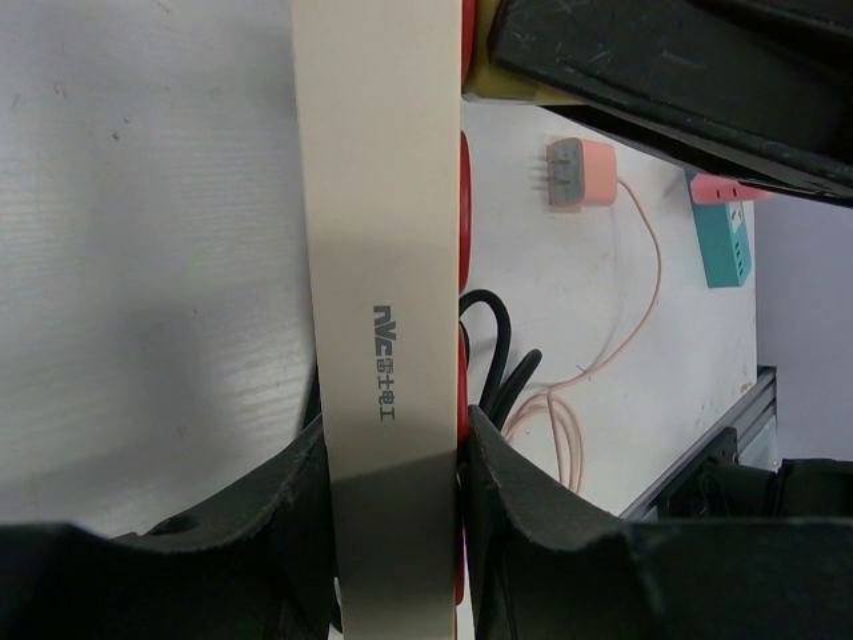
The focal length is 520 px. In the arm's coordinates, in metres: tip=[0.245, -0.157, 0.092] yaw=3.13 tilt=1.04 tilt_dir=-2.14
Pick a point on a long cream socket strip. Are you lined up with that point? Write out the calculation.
Long cream socket strip: pixel (377, 60)
Spot straight below the gripper: (271, 380)
Error right in the image: about -0.043 m (measured in the arm's xy plane; from this camera angle, the point appears right of the landing spot)
Error up in the image: about 0.070 m
Image right, in the arm's axes = (cos(yaw), sin(yaw)) = (cos(3.13), sin(3.13)) = (-1.000, 0.012)
Image up, in the arm's axes = (-sin(yaw), cos(yaw)) = (-0.012, -1.000)
Move = error right * image right + error up * image up = -0.043 * (-1.000, 0.012) + 0.070 * (-0.012, -1.000) = (0.042, -0.071) m
Goal = tip + move = (0.245, -0.157) + (0.042, -0.071) = (0.287, -0.228) m
Distance to move = sqrt(0.042^2 + (-0.071)^2) = 0.082 m
Lined up (within 0.02 m)? 0.082 >= 0.02, so no
